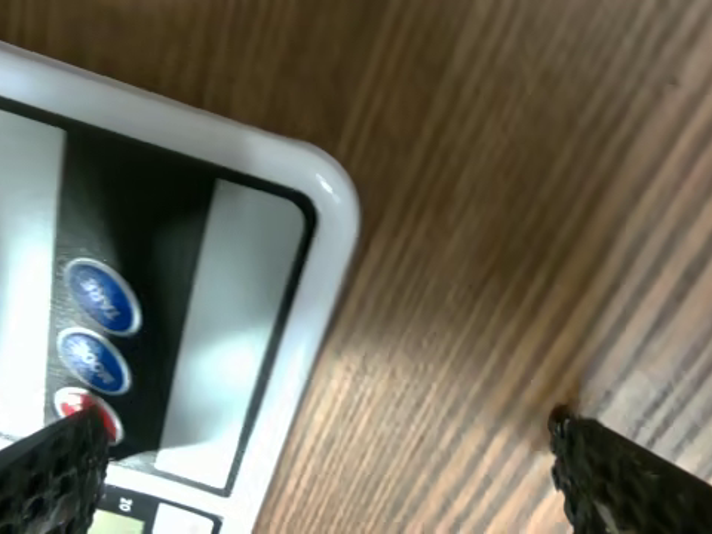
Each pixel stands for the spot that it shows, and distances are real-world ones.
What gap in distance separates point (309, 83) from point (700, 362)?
89 millimetres

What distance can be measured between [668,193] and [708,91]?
16 millimetres

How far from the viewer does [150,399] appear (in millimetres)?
90

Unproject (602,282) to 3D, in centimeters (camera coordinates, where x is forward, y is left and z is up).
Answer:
(8.8, -4.5, -0.3)

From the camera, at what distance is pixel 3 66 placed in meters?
0.069

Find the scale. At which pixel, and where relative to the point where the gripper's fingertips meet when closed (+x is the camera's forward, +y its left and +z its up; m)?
(255, 245), offset (-0.018, 0.013, 0.038)

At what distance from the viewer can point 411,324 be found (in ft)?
0.315

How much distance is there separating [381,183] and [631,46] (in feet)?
0.145

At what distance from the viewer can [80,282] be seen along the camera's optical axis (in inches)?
3.16

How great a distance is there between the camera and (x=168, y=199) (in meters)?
0.074

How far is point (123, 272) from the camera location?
79 millimetres

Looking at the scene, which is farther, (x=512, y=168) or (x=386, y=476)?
(x=386, y=476)

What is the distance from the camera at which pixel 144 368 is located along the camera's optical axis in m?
0.087

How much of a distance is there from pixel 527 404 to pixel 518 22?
71mm

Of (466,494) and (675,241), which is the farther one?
(466,494)

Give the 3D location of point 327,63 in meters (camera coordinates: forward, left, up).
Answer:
(0.081, 0.005, 0.035)

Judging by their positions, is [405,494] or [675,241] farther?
[405,494]

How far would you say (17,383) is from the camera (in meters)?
0.089
